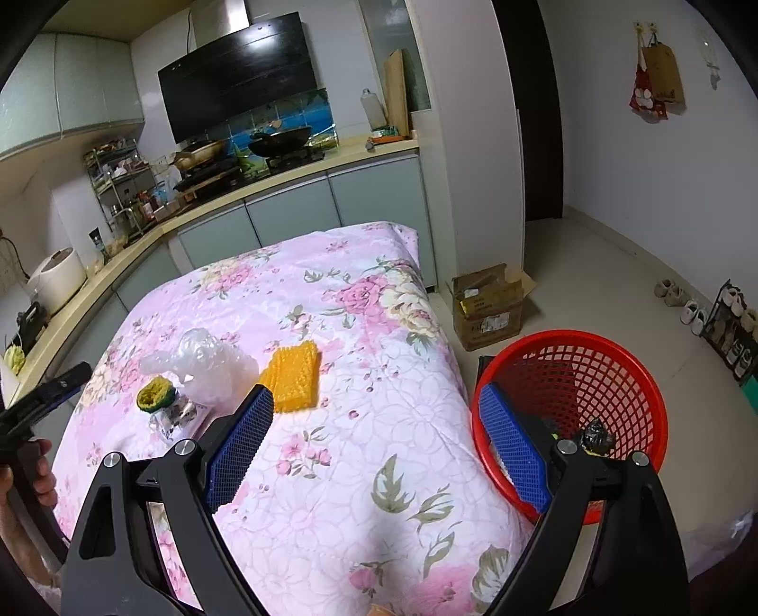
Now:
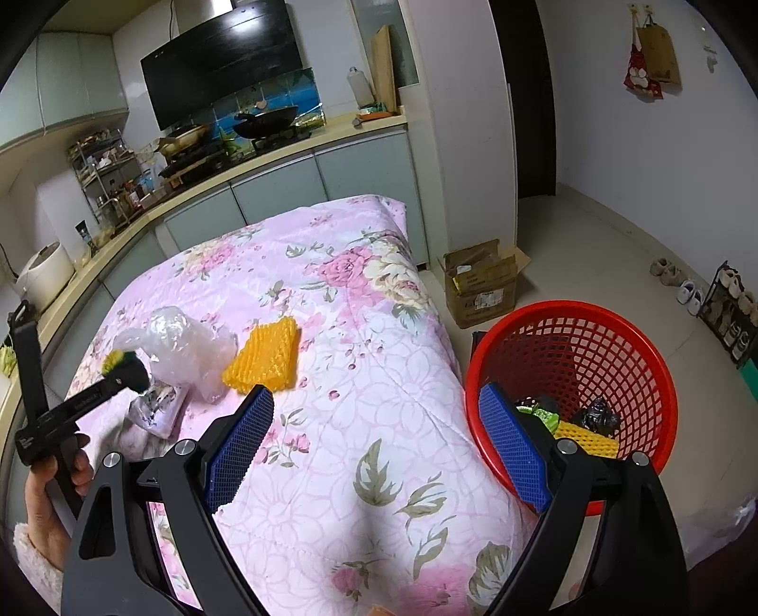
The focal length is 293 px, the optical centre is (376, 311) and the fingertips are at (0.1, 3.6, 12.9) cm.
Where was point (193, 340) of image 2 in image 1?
[226, 360]
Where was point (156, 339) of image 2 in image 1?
[191, 359]
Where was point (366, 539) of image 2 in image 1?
[382, 542]
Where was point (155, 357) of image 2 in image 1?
[189, 377]
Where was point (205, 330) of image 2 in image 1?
[232, 350]
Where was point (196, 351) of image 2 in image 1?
[229, 370]
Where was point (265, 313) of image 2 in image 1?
[285, 335]
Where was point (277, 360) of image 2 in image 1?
[301, 381]
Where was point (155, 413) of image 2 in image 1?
[175, 427]
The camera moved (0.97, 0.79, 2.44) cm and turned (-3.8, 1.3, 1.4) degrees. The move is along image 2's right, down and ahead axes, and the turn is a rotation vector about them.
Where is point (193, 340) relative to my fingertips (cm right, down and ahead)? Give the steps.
Same point in image 1: (226, 360)
Lens distortion: too large to triangulate
Depth by eye ≈ 21.2 cm
Right of the camera ≈ -15.6 cm
Down from the camera ≈ 2.4 cm
Offset = (right, down, depth) − fingertips = (-15.6, 2.4, 21.2) − (0.1, 3.6, 12.9) = (-15.7, -1.2, 8.3) cm
Would closing now pinch that exact spot? no
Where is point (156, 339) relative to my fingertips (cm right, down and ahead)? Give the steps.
Same point in image 1: (191, 359)
Lens distortion: too large to triangulate
Depth by eye ≈ 19.1 cm
Right of the camera ≈ -18.2 cm
Down from the camera ≈ 2.3 cm
Offset = (right, down, depth) − fingertips = (-18.2, 2.3, 19.1) − (0.1, 3.6, 12.9) = (-18.3, -1.3, 6.2) cm
Would closing now pinch that exact spot? no
